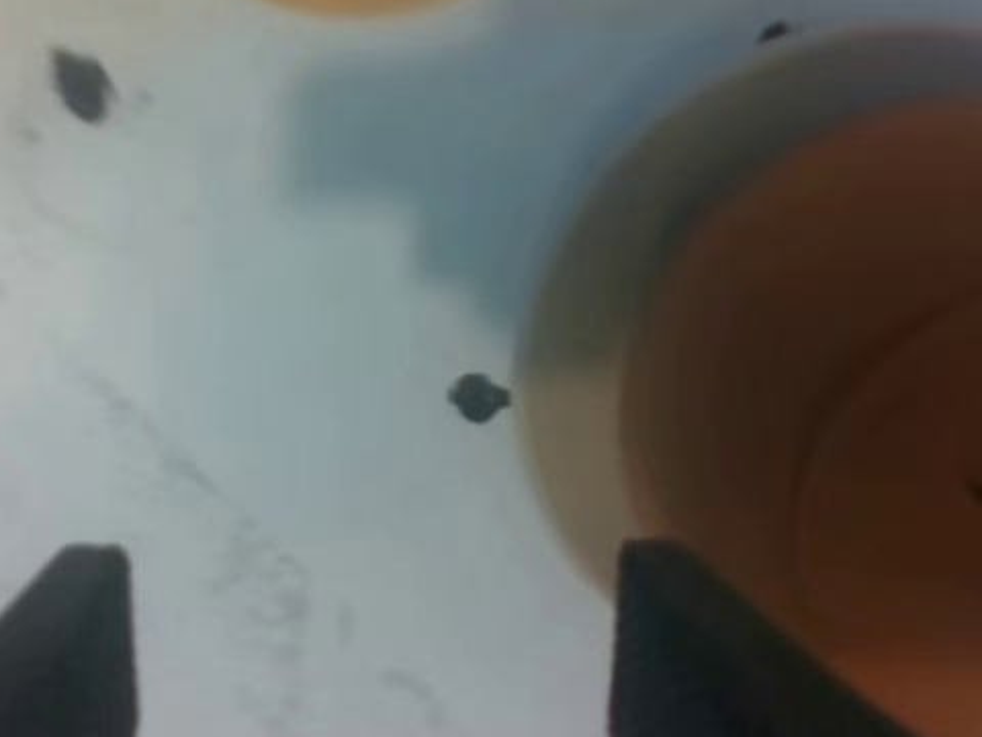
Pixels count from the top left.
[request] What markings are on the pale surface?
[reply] dark spots and faint grey scuffs
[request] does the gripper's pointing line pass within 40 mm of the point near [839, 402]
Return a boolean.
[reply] false
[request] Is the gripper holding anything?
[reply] No, nothing appears to be held between its fingers.
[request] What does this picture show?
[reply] A blurry close-up of a round reddish-brown object with a tan rim on a marked whitish surface, with dark gripper fingertips at the bottom and a bit of something orange at the top edge.
